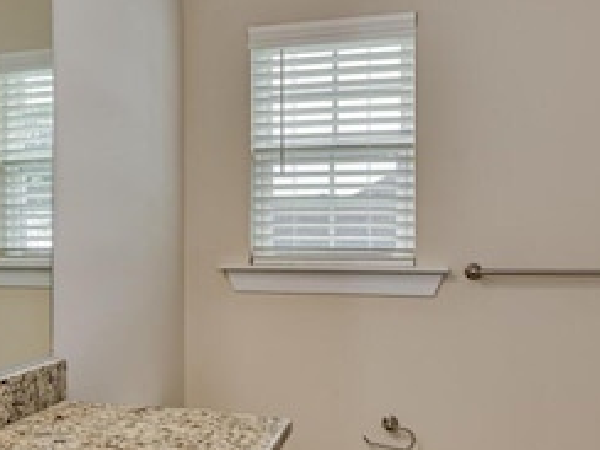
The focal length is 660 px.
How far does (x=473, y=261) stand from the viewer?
2.27 m

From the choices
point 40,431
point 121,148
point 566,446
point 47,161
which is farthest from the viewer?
point 566,446

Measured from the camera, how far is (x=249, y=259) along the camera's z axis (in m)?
2.38

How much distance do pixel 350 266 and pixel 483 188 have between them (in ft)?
1.62

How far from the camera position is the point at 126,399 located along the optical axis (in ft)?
6.07

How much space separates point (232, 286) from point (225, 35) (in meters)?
0.92

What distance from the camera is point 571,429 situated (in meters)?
2.21

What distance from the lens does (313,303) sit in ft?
7.71

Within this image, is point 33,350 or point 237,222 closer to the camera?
point 33,350

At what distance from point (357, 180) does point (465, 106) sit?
415 mm

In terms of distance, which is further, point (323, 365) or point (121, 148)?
point (323, 365)

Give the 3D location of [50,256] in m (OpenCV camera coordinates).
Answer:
(-0.59, 0.08, 1.46)

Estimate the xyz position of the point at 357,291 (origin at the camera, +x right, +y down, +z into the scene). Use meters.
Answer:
(0.18, 0.24, 2.32)

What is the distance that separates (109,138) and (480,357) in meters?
1.39

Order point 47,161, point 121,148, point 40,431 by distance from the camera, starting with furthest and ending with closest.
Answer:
point 121,148, point 47,161, point 40,431

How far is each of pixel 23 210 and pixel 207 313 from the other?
3.63 ft

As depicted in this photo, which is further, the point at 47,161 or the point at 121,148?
the point at 121,148

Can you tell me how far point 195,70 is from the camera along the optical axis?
95.9 inches

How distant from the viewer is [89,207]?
5.48 ft

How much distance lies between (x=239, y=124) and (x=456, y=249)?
2.84 feet

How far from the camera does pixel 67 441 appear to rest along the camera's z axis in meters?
1.18

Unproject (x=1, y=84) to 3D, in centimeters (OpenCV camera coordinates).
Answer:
(-65, -30, 136)

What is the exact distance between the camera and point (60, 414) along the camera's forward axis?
1.36 metres
